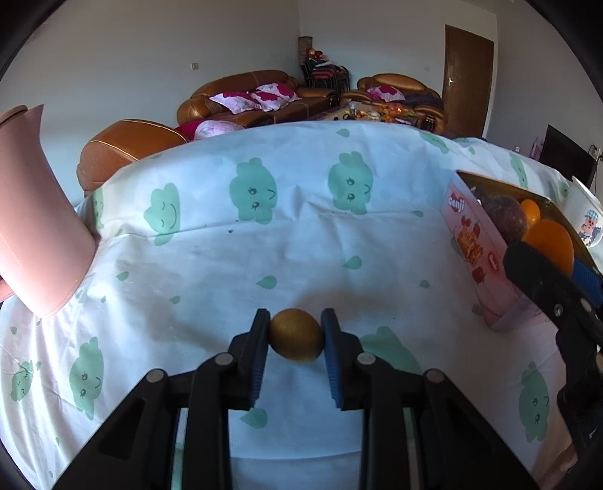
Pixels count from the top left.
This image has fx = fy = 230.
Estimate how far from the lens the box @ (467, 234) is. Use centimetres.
15.6

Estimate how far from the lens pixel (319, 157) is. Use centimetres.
19.9

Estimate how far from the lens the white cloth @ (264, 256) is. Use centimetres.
17.7

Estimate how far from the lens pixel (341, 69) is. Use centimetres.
289.3

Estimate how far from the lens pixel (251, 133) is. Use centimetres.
20.9

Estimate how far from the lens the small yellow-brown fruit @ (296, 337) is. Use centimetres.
10.0

